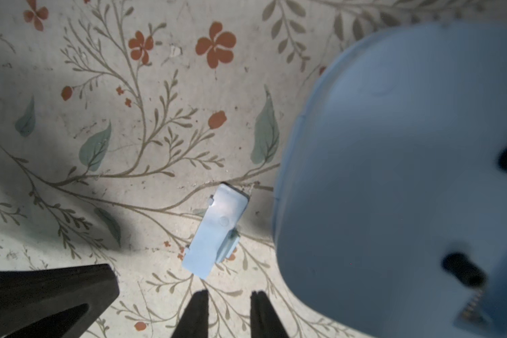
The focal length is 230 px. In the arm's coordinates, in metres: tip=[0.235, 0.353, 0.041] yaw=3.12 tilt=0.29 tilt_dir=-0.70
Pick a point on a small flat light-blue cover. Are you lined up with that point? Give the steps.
Small flat light-blue cover: at (215, 231)
Where the gripper would land: (247, 252)
Error right in the image ≈ -0.018 m
Error up in the image ≈ 0.010 m
Image right, in the arm's axes = (cos(yaw), sin(yaw)) = (cos(3.12), sin(3.12)) = (-1.000, 0.022)
Image up, in the arm's axes = (-sin(yaw), cos(yaw)) = (-0.022, -1.000)
Move = error right × image right + error up × image up = -0.018 × (-1.000, 0.022) + 0.010 × (-0.022, -1.000) = (0.018, -0.010) m
Target = tip + move = (0.235, 0.353) + (0.018, -0.010) = (0.253, 0.343) m
Distance to move = √(0.018² + (-0.010)²) = 0.021 m
Lined up (within 0.02 m)? 0.021 ≥ 0.02, so no
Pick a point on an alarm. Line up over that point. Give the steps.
Alarm: at (390, 186)
Where the gripper would land: (247, 252)
Error right in the image ≈ 0.048 m
Error up in the image ≈ 0.054 m
Image right, in the arm's axes = (cos(yaw), sin(yaw)) = (cos(3.12), sin(3.12)) = (-1.000, 0.022)
Image up, in the arm's axes = (-sin(yaw), cos(yaw)) = (-0.022, -1.000)
Move = error right × image right + error up × image up = 0.048 × (-1.000, 0.022) + 0.054 × (-0.022, -1.000) = (-0.049, -0.053) m
Target = tip + move = (0.235, 0.353) + (-0.049, -0.053) = (0.186, 0.300) m
Distance to move = √((-0.049)² + (-0.053)²) = 0.072 m
Lined up to begin with (within 0.02 m)? 0.072 ≥ 0.02, so no
